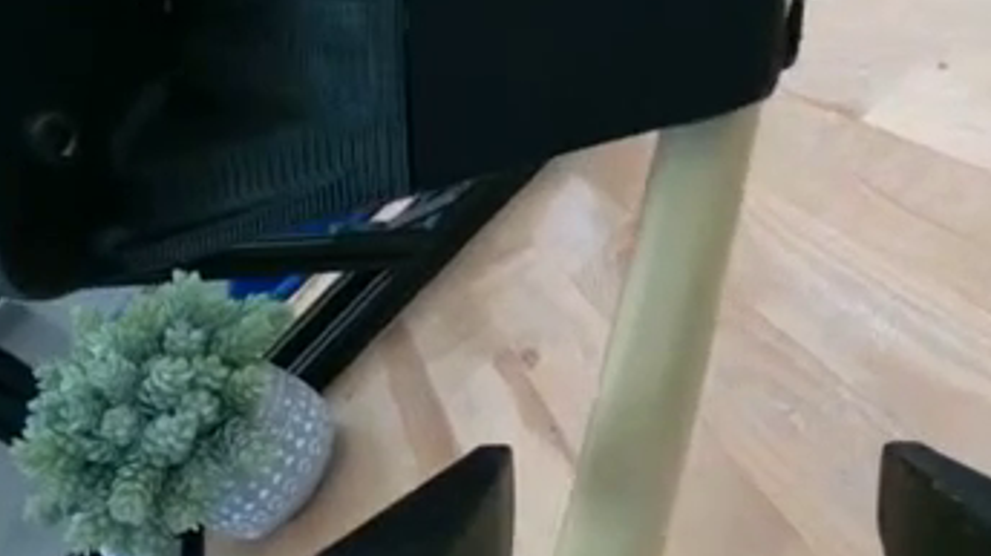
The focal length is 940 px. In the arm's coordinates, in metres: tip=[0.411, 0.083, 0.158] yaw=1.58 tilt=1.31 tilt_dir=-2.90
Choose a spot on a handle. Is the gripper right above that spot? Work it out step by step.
Handle: pixel (643, 401)
Spot straight below the gripper: (692, 481)
Offset right in the picture ≈ 0.001 m
Offset up in the picture ≈ 0.004 m
Picture right, in the arm's axes = (cos(yaw), sin(yaw)) = (cos(1.58), sin(1.58)) = (-0.009, 1.000)
Picture up, in the arm's axes = (-sin(yaw), cos(yaw)) = (-1.000, -0.009)
Move = offset right × picture right + offset up × picture up = 0.001 × (-0.009, 1.000) + 0.004 × (-1.000, -0.009) = (-0.004, 0.001) m
Target = tip + move = (0.411, 0.083) + (-0.004, 0.001) = (0.407, 0.084) m
Length of the move = √((-0.004)² + 0.001²) = 0.004 m
Lined up (within 0.02 m)? 0.004 < 0.02, so yes
